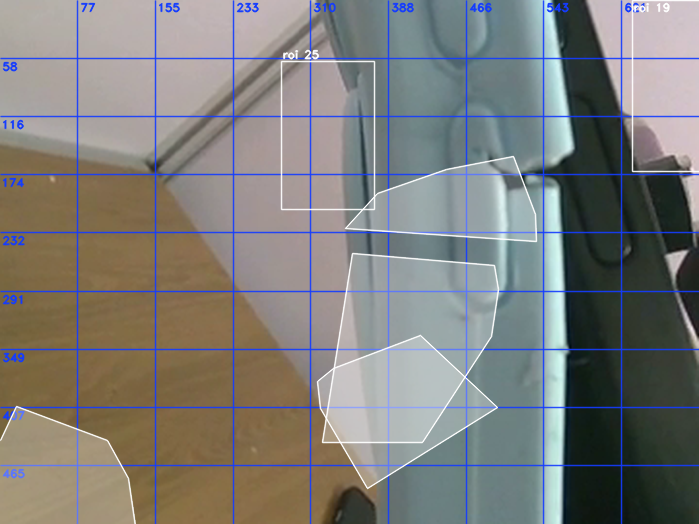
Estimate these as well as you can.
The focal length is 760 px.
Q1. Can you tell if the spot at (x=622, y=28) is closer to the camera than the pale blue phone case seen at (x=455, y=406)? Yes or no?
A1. No.

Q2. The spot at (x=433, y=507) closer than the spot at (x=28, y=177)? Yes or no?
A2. Yes.

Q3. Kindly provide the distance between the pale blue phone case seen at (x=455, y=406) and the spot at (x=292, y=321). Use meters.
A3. About 0.803 metres.

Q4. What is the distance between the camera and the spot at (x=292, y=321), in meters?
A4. It's about 0.852 metres away.

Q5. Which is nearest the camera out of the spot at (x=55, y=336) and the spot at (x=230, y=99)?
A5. The spot at (x=55, y=336) sits closer.

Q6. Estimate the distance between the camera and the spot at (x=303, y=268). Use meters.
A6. Depth: 0.849 metres.

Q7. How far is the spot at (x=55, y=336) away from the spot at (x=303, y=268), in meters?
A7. Around 0.349 metres, point to point.

